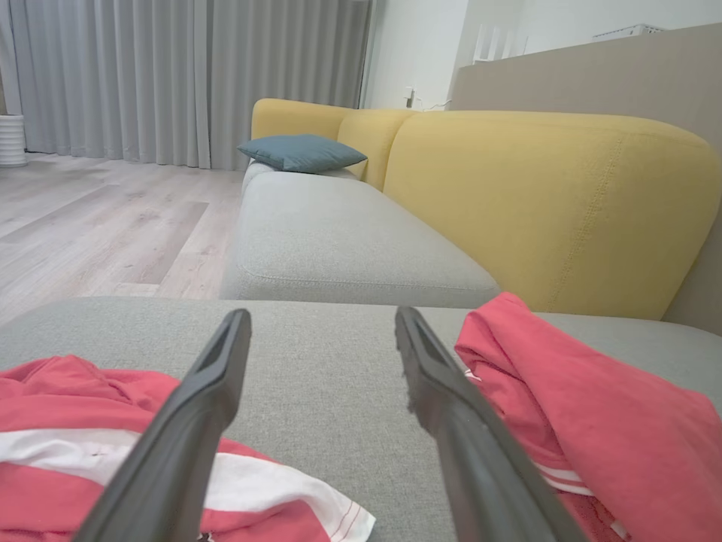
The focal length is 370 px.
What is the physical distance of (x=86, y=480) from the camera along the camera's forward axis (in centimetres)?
17.2

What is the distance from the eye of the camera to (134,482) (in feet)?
0.171

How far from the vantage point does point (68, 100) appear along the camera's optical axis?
2.993 m

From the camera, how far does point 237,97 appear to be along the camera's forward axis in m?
3.337

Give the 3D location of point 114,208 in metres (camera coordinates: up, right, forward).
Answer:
(0.354, -1.365, 1.908)

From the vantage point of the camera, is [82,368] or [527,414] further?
[527,414]

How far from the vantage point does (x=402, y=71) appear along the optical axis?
8.159ft

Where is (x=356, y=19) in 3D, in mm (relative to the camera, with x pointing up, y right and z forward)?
(2245, -40, 3348)

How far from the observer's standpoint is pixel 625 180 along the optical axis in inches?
25.82

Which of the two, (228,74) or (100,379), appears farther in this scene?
(228,74)

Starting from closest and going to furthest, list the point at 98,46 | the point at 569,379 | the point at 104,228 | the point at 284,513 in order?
the point at 284,513 → the point at 569,379 → the point at 104,228 → the point at 98,46

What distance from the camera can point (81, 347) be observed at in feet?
1.054

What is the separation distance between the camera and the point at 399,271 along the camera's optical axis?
0.717 m

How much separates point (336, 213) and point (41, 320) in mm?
709

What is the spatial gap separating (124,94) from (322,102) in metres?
1.782

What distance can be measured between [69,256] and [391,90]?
2267 millimetres

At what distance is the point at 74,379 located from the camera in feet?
0.675

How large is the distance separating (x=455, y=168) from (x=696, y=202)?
54.2cm

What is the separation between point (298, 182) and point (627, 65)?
97.3cm

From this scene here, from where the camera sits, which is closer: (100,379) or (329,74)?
(100,379)

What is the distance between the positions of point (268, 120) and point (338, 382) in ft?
9.141

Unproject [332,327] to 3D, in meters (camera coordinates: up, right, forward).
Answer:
(-0.066, -0.034, 0.426)

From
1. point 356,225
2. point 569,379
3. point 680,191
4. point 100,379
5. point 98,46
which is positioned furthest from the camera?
point 98,46
